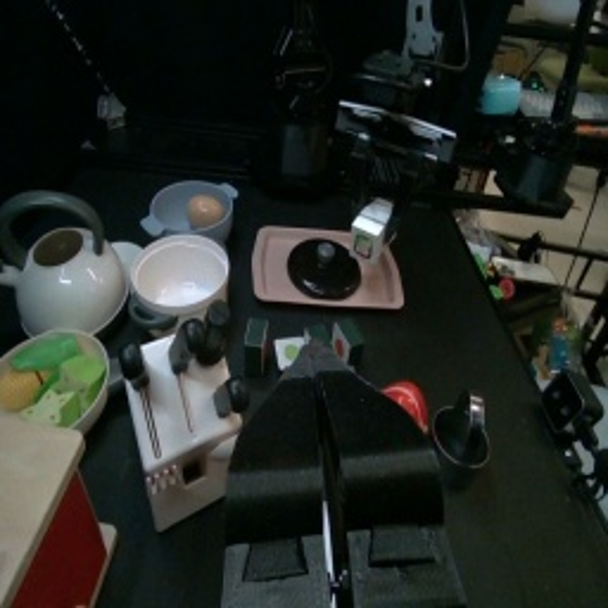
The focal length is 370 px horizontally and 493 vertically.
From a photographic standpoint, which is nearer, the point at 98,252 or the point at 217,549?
the point at 217,549

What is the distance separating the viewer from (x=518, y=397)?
1.680 ft

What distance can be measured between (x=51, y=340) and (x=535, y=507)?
1.903 feet

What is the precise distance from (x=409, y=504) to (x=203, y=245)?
0.540m

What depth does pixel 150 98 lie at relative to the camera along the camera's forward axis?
0.891 m

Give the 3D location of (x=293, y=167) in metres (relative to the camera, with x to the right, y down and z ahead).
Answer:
(-0.024, -0.213, 0.759)

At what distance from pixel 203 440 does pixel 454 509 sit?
277 millimetres

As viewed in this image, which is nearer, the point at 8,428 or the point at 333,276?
the point at 8,428

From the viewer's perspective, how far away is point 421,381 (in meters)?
0.515

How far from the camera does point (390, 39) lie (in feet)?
2.645

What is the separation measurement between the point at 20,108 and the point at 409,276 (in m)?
0.720

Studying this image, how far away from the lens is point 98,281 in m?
0.480

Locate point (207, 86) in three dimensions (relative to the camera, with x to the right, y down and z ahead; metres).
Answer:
(-0.229, -0.388, 0.870)

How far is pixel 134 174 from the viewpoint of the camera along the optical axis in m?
0.786

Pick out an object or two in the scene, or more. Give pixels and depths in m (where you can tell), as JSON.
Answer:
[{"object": "tray", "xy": [276, 281], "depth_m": 0.610}, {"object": "roll", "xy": [374, 229]}, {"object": "white kettle", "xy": [62, 276], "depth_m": 0.458}]

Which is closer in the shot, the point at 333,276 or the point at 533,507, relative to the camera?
the point at 533,507

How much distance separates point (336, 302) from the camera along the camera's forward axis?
589 mm

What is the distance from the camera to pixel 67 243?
0.491 m
